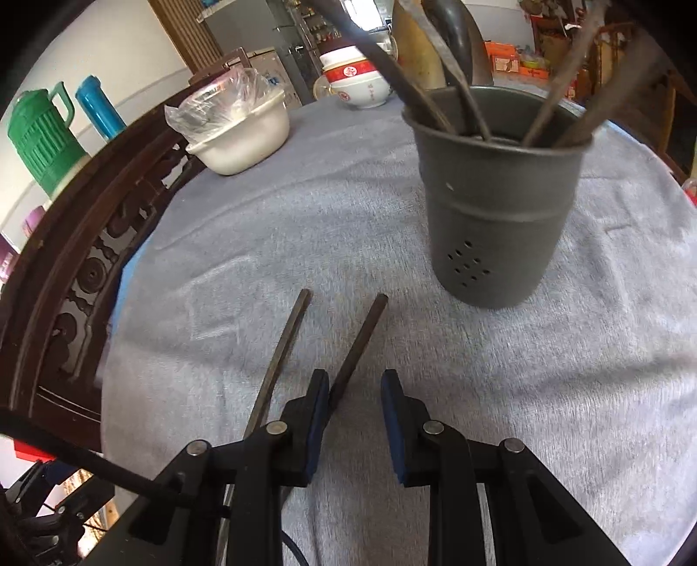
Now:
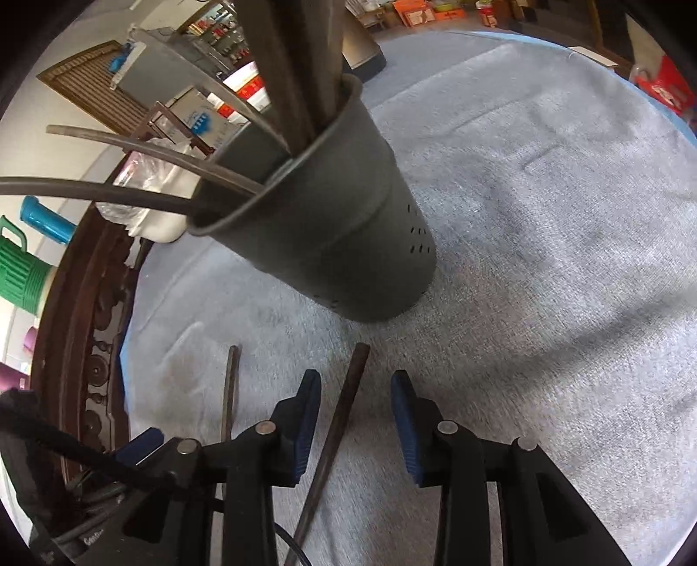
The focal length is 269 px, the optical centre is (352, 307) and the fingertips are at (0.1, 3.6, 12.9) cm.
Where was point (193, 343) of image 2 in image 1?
[237, 277]
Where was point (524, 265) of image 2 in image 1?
[603, 302]
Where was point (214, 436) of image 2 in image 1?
[241, 385]
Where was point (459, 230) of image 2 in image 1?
[558, 259]
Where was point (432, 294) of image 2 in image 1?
[535, 301]
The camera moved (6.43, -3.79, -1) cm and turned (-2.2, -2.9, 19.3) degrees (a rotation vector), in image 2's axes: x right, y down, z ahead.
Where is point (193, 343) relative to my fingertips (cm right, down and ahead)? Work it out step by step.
Match in image 1: (237, 277)
Lens distortion: too large to triangulate
Depth by eye ≈ 23.2 cm
Right of the camera ≈ -15.8 cm
Down from the camera ≈ 3.6 cm
Offset = (right, down, depth) − fingertips = (-15.8, 3.6, 23.2) − (0.1, 3.6, 12.9) = (-15.9, 0.0, 10.3) cm
Would the fingertips close on that exact spot? no
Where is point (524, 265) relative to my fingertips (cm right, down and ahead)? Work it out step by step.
Match in image 1: (603, 302)
Lens distortion: too large to triangulate
Depth by eye ≈ 11.3 cm
Right of the camera ≈ 8.6 cm
Down from the camera ≈ -2.1 cm
Offset = (right, down, depth) − fingertips = (8.6, -2.1, 11.3) − (0.1, 3.6, 12.9) = (8.5, -5.7, -1.6) cm
Would the fingertips close on that exact spot? no
